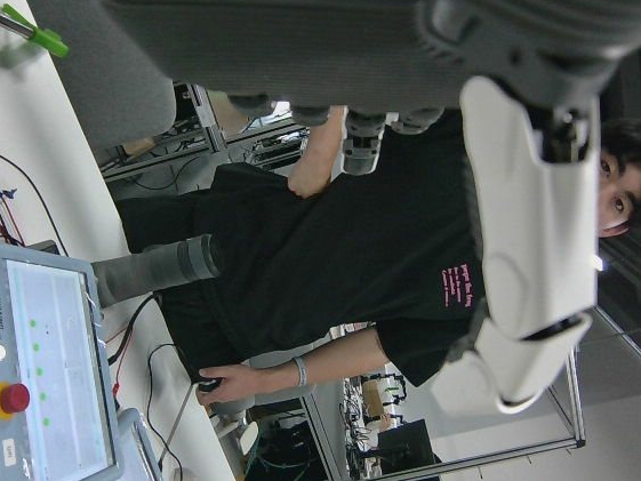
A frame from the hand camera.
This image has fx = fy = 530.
For my depth test, please say which of point 361,69 and point 225,274 is the farther object.
point 225,274

For my depth test, please say which of point 240,63 and point 22,7 is the farther object.
point 22,7

For my depth test, please say which of point 371,224 and point 233,37 is the farther object.
point 371,224

For this image, determine the depth of point 520,219. Report lengths in inches. Leave out the unit.
3.9

How far would I have to move to get from point 233,37 to point 371,224 in a straight line, in inches? Leave out the unit.
40.9

